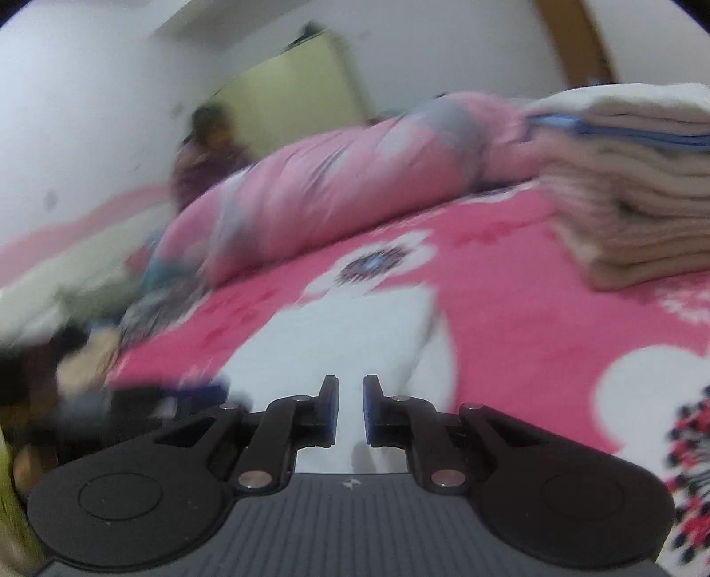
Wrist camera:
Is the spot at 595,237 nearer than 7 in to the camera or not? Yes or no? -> No.
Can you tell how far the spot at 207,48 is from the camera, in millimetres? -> 2006 mm.
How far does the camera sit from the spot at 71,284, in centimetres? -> 101.5 cm.
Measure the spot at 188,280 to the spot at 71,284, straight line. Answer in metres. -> 0.733 m.
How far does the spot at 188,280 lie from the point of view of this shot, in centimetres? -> 85.7 cm.
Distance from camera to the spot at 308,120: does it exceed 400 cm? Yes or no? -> No.
